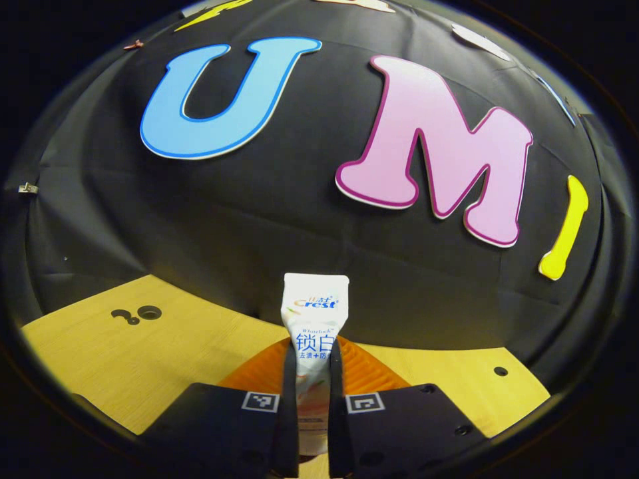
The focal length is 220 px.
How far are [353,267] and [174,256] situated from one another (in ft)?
1.147

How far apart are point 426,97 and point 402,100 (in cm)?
4.4

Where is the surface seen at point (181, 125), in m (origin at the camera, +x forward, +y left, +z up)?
(0.243, 0.222, 0.213)

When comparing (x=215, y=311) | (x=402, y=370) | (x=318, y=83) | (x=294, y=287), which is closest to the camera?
(x=294, y=287)

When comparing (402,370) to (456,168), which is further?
(402,370)

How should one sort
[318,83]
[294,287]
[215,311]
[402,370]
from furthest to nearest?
[215,311] > [402,370] > [318,83] > [294,287]

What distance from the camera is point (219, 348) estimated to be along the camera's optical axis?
0.293 metres

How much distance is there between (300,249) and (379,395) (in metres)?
0.266

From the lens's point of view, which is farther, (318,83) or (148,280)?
(148,280)

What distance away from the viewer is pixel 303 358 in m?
0.109

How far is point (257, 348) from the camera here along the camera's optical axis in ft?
1.062

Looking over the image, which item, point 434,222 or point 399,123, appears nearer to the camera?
point 399,123

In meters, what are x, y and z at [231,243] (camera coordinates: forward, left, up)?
(0.328, 0.143, -0.007)

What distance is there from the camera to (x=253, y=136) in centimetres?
25.6

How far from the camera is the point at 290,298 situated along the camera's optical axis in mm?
141

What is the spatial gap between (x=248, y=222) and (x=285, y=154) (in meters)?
0.127

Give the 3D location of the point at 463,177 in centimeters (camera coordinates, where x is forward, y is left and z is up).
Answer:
(24.6, -20.9, 10.4)

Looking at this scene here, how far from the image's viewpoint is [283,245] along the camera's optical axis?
0.317 m

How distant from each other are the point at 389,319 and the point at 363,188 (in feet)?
0.855

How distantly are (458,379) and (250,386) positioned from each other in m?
0.470

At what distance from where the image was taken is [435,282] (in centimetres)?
30.8

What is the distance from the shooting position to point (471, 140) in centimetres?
22.6

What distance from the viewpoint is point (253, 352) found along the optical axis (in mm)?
310
